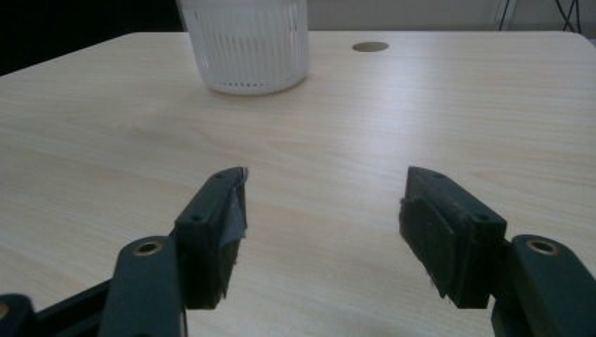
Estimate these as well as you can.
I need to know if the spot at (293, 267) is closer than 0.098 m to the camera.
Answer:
no
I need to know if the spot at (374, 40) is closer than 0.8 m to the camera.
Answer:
yes
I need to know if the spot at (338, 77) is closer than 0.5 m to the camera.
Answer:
yes
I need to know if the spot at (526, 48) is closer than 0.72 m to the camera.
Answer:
yes
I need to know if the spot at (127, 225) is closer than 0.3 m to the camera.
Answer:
yes
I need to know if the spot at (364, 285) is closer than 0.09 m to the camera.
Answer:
no
